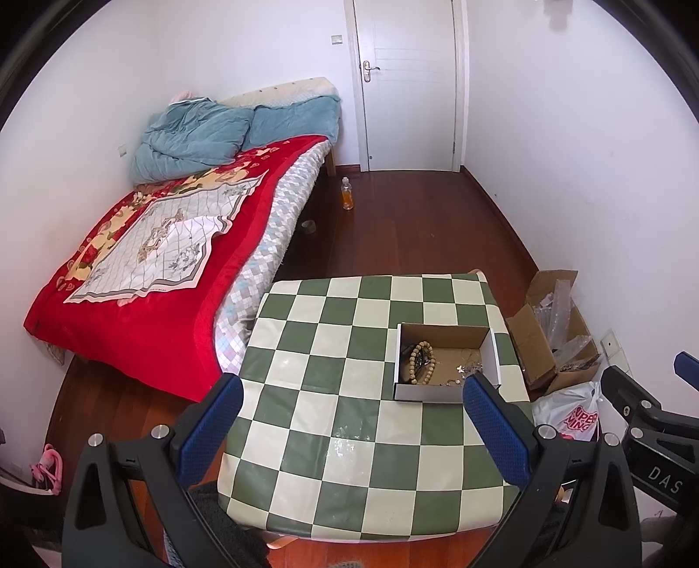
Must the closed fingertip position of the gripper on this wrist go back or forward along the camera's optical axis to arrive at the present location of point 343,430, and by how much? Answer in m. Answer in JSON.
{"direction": "forward", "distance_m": 0.286}

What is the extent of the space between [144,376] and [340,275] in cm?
100.4

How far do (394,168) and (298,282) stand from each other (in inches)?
79.53

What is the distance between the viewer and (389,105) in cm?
180.6

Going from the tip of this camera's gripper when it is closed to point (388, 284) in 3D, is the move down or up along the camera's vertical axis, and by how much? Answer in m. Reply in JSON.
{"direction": "up", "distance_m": 0.064}

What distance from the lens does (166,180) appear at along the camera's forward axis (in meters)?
1.470

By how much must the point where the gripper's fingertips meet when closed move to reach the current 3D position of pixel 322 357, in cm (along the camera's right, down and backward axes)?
(-5.7, 8.6, -39.1)

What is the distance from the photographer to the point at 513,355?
47.3cm

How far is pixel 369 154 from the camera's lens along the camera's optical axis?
2164 millimetres

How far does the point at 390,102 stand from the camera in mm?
1780

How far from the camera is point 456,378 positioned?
1.507 feet

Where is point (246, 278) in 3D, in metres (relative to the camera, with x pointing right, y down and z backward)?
(-0.282, -0.048, -0.685)

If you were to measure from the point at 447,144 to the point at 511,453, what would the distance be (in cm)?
253.4

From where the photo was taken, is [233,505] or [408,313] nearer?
[233,505]

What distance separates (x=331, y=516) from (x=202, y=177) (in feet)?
6.046

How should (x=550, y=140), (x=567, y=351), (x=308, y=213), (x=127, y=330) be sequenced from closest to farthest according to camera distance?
(x=127, y=330), (x=567, y=351), (x=550, y=140), (x=308, y=213)

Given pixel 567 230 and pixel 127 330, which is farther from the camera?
pixel 567 230

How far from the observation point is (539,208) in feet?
3.497

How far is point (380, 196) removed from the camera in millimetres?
1901

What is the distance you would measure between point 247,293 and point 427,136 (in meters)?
2.138

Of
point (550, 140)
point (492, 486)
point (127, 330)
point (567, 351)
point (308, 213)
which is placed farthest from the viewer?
point (308, 213)

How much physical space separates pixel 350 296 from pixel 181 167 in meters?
1.708

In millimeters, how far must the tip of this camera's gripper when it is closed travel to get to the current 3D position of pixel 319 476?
348

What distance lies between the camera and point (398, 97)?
1737 millimetres

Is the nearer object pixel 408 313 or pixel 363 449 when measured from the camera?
pixel 363 449

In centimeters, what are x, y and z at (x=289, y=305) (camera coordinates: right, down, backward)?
(-14.6, 2.2, -62.3)

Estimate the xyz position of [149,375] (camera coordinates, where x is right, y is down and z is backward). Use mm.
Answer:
(-674, 266, -678)
